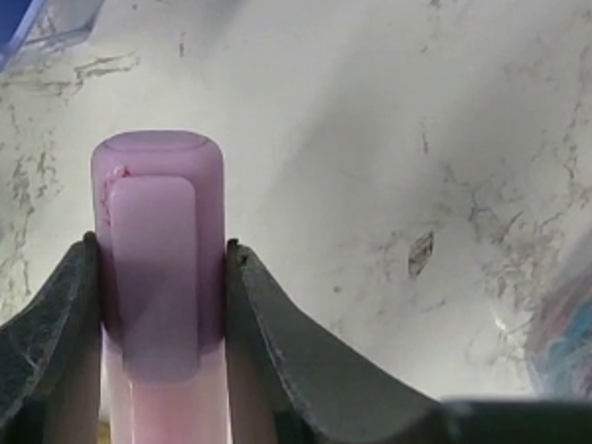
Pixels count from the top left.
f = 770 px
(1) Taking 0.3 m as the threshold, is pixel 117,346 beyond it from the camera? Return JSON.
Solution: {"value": false}
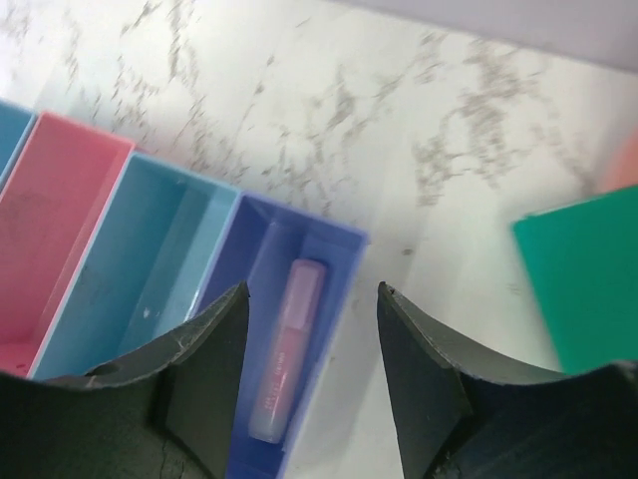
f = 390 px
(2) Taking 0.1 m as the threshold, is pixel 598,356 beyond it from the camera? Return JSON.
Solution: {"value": true}
